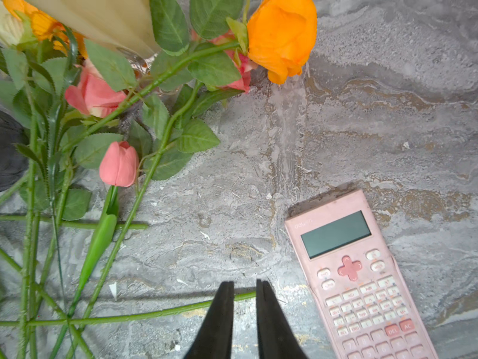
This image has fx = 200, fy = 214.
Operator: Want the pink calculator farther from the image centre? Push it from which side, right or left?
Robot: left
Operator: Which side of the frame, left or right, holds the pink bud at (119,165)?
Robot: left
Operator: If the pink bud were nudged slightly to the left from the camera's view, would the pink bud and the orange rose at (283,23) end up further apart or closer together?
Robot: further apart
Operator: Supposing the image were spun a quarter turn four times, would the orange rose at (283,23) lie to the right or left of the pink calculator?
Robot: left
